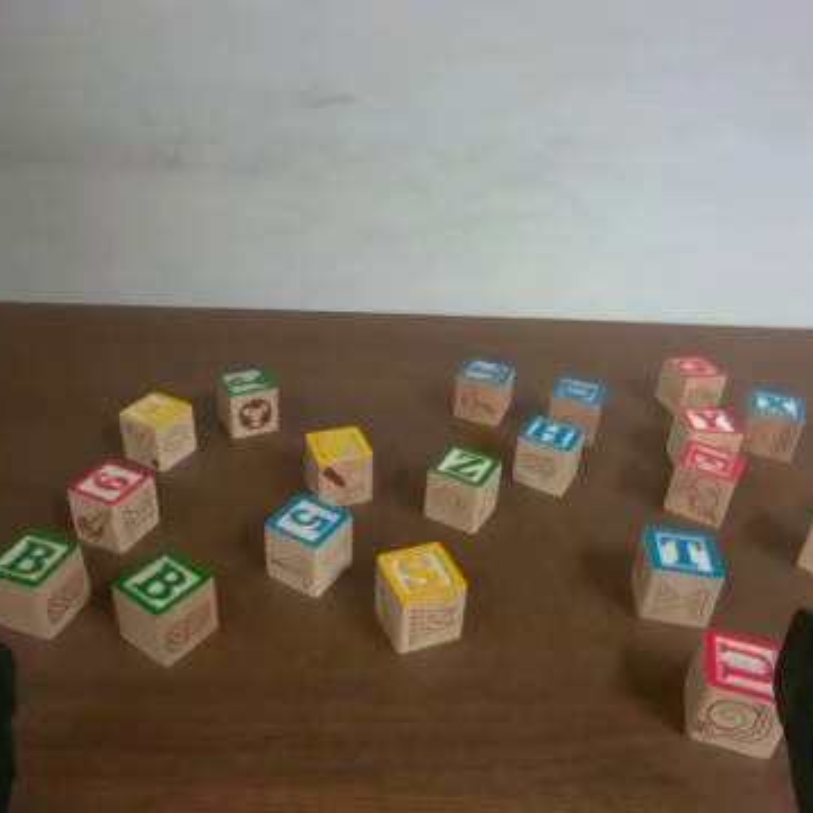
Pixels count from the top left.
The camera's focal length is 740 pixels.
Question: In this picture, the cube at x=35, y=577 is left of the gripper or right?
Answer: left

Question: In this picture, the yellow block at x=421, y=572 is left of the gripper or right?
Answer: right

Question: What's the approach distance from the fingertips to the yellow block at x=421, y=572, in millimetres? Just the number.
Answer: 176

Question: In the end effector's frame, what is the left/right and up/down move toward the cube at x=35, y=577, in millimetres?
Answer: 138 left and 120 down

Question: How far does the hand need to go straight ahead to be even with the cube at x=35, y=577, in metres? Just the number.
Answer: 0.165

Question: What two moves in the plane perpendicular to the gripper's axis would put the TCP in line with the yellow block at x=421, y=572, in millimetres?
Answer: 20 right and 126 down

